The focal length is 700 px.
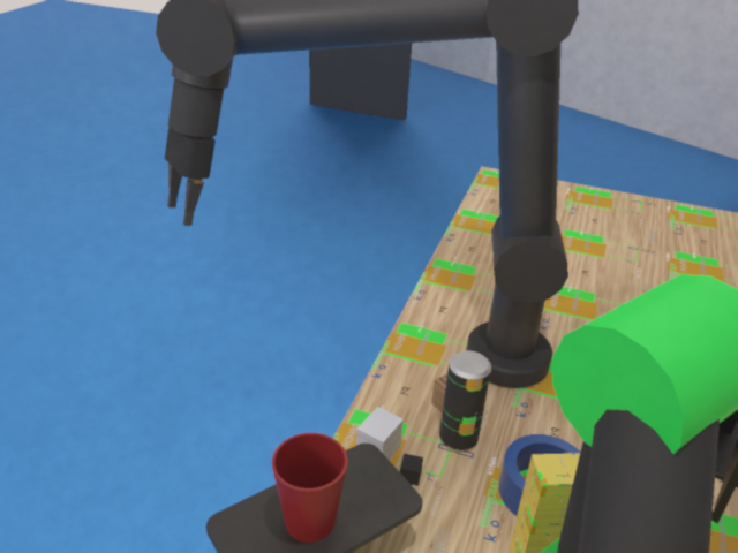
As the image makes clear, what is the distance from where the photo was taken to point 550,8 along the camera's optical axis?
2.470 ft

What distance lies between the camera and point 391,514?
0.758 m

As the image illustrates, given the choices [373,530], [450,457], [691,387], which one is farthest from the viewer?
[450,457]

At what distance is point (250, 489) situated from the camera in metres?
1.778

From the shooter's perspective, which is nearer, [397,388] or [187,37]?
[187,37]

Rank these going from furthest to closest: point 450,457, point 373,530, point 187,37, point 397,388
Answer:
1. point 397,388
2. point 450,457
3. point 187,37
4. point 373,530

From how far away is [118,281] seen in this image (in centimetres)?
251.3

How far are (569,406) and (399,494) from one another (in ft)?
1.092

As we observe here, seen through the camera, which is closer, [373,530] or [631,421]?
[631,421]

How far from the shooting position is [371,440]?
2.903 ft

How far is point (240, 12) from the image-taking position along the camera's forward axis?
0.850 meters

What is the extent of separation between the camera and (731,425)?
956 millimetres

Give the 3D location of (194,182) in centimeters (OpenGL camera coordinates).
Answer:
(-23.6, 12.7, -95.1)

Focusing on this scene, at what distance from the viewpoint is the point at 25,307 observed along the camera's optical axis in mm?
2368

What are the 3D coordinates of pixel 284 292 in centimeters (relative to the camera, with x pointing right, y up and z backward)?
(-30.1, -5.5, -250.1)

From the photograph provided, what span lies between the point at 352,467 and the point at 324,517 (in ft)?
0.368

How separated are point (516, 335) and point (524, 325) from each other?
2.2cm

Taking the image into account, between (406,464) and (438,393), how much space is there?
0.448ft

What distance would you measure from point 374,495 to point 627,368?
0.409 meters

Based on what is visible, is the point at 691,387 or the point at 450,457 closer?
the point at 691,387

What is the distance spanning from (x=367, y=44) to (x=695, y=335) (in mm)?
553

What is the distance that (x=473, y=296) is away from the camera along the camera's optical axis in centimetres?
123.2

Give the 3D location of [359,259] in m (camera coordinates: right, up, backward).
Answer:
(-0.038, 0.064, -2.700)
